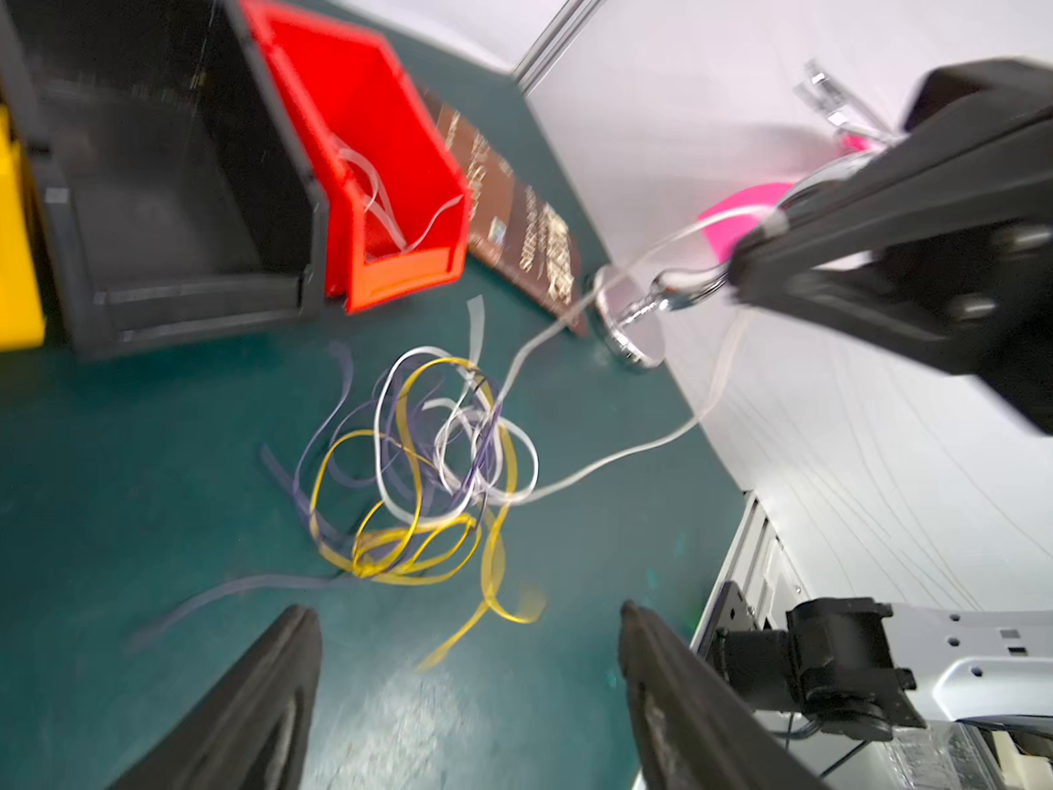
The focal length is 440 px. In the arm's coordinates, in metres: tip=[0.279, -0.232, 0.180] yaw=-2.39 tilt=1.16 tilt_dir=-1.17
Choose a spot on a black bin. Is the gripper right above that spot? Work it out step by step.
Black bin: pixel (180, 201)
Where the gripper would land: (245, 659)
Gap right in the image ≈ -0.099 m
Gap up in the image ≈ 0.224 m
Image right, in the arm's axes = (cos(yaw), sin(yaw)) = (cos(-2.39), sin(-2.39)) = (-0.731, -0.683)
Image up, in the arm's axes = (-sin(yaw), cos(yaw)) = (0.683, -0.731)
Move = gap right · image right + gap up · image up = -0.099 · (-0.731, -0.683) + 0.224 · (0.683, -0.731) = (0.225, -0.096) m
New position = tip + move = (0.279, -0.232) + (0.225, -0.096) = (0.504, -0.328) m
Distance to move = √(0.225² + (-0.096)²) = 0.245 m
Lined up (within 0.02 m)? 0.245 ≥ 0.02, so no
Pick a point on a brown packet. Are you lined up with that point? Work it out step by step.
Brown packet: pixel (522, 242)
Where the gripper would land: (245, 659)
Gap right in the image ≈ 0.180 m
Gap up in the image ≈ 0.364 m
Image right, in the arm's axes = (cos(yaw), sin(yaw)) = (cos(-2.39), sin(-2.39)) = (-0.731, -0.683)
Image up, in the arm's axes = (-sin(yaw), cos(yaw)) = (0.683, -0.731)
Move = gap right · image right + gap up · image up = 0.180 · (-0.731, -0.683) + 0.364 · (0.683, -0.731) = (0.117, -0.389) m
New position = tip + move = (0.279, -0.232) + (0.117, -0.389) = (0.396, -0.621) m
Distance to move = √(0.117² + (-0.389)²) = 0.406 m
Lined up (within 0.02 m)? 0.406 ≥ 0.02, so no
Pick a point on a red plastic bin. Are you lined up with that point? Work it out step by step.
Red plastic bin: pixel (351, 100)
Where the gripper would land: (245, 659)
Gap right in the image ≈ -0.025 m (measured in the arm's xy plane; from this camera angle, the point appears right of the landing spot)
Gap up in the image ≈ 0.371 m
Image right, in the arm's axes = (cos(yaw), sin(yaw)) = (cos(-2.39), sin(-2.39)) = (-0.731, -0.683)
Image up, in the arm's axes = (-sin(yaw), cos(yaw)) = (0.683, -0.731)
Move = gap right · image right + gap up · image up = -0.025 · (-0.731, -0.683) + 0.371 · (0.683, -0.731) = (0.272, -0.254) m
New position = tip + move = (0.279, -0.232) + (0.272, -0.254) = (0.551, -0.486) m
Distance to move = √(0.272² + (-0.254)²) = 0.372 m
Lined up (within 0.02 m)? 0.372 ≥ 0.02, so no
